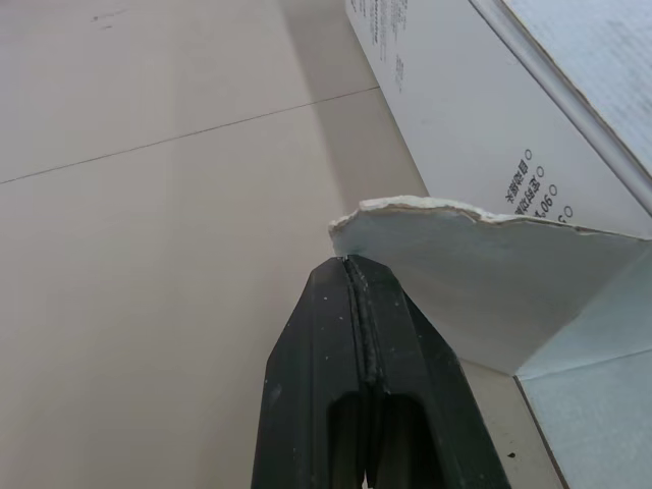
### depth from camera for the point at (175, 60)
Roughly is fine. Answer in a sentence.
I'd say 26 cm.

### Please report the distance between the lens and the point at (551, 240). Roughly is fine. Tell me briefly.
Estimated at 7 cm.

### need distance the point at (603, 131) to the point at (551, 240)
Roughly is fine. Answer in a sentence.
The distance is about 2 cm.

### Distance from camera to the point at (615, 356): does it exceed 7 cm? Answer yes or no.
yes

